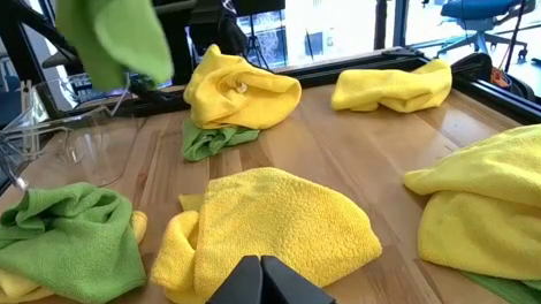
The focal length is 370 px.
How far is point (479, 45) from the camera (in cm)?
329.1
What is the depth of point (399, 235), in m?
0.345
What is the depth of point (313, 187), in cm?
31.2
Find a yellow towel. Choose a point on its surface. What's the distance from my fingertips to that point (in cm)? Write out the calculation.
Where the fingertips would meet: pixel (264, 271), depth ≈ 10.9 cm
Yellow towel: pixel (279, 226), depth ≈ 29.9 cm
Forward = object depth - fingertip depth = 29.9 - 10.9 = 19.0 cm
Right of the fingertips ≈ 3.0 cm
Down from the fingertips ≈ -0.4 cm
Straight-line distance = √(forward² + right² + down²) = √(19.0² + 3.0² + (-0.4)²) = 19.2 cm
